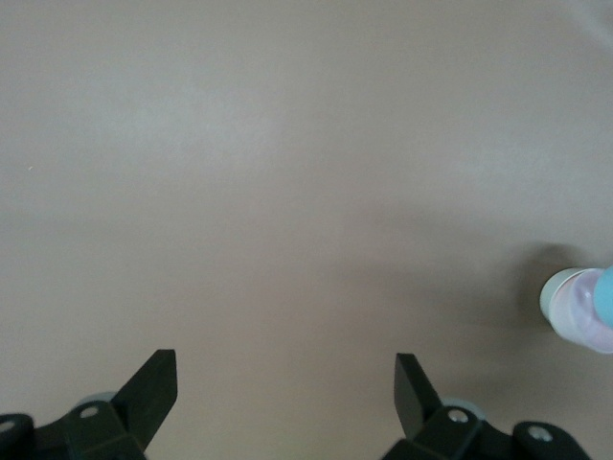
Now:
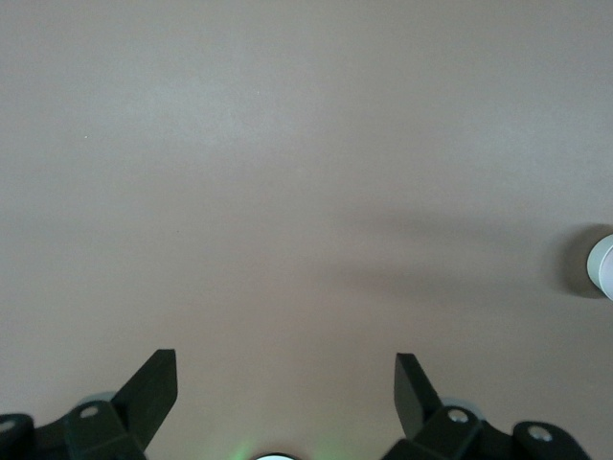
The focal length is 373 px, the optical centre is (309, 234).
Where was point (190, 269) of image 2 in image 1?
[140, 303]
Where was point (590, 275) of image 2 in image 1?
[542, 306]
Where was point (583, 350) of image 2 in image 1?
[539, 383]
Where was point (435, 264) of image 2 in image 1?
[390, 298]
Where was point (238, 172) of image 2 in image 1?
[188, 206]
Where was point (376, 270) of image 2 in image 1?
[331, 305]
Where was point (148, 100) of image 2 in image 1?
[96, 131]
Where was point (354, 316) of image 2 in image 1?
[309, 351]
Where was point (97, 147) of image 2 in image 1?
[43, 178]
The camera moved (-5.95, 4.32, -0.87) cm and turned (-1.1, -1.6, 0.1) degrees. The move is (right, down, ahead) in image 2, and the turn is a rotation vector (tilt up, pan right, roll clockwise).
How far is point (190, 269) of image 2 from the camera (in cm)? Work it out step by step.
In image 1: (140, 303)
Lens distortion: small
With the camera's turn undone = (140, 303) rotated by (1.1, 1.6, -0.1) degrees = (153, 295)
Parallax in x = 153 - 190 = -37 px
Pixels from centre = 153 - 309 = -156 px
Depth = (focal length × move right - pixels from centre × move ahead) / parallax = (373 × (-5.95) - (-156) × (-0.87)) / (-37) = (-2219.35 - 135.72) / (-37) = -2355.07 / (-37) = 63.7 cm
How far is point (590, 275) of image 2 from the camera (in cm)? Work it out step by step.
In image 1: (542, 306)
Lens distortion: small
With the camera's turn undone = (542, 306) rotated by (1.1, 1.6, -0.1) degrees = (556, 299)
Parallax in x = 556 - 590 = -34 px
Pixels from centre = 556 - 309 = 247 px
Depth = (focal length × move right - pixels from centre × move ahead) / parallax = (373 × (-5.95) - 247 × (-0.87)) / (-34) = (-2219.35 - (-214.89)) / (-34) = -2004.46 / (-34) = 59.0 cm
